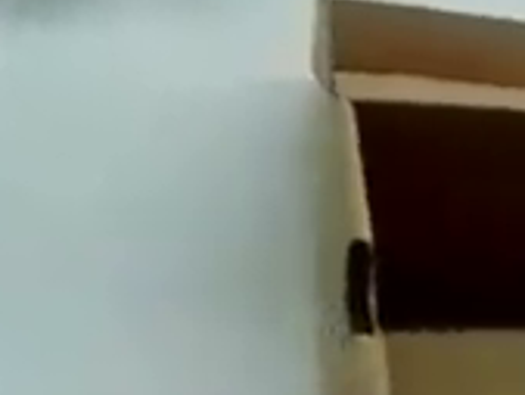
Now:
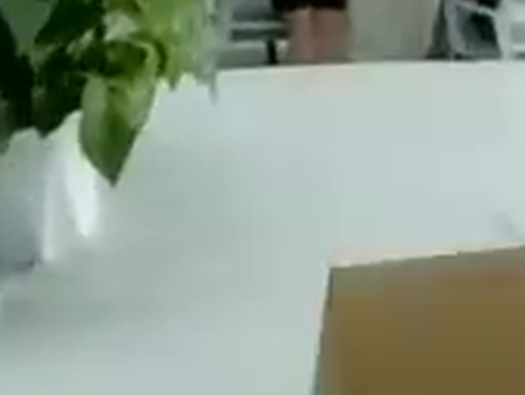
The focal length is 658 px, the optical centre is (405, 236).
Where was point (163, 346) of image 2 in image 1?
[187, 34]
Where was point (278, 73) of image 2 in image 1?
out of view
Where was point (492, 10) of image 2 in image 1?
out of view
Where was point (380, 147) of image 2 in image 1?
out of view
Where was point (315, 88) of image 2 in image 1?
out of view
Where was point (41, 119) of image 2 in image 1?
out of view
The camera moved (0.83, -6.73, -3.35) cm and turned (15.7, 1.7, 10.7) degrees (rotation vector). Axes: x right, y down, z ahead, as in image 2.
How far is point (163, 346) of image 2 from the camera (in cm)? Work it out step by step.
In image 1: (187, 34)
Lens distortion: too large to triangulate
Depth ≈ 43.0 cm
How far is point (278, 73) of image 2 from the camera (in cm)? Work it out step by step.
In image 1: out of view, so can't triangulate
Depth ≈ 103.1 cm
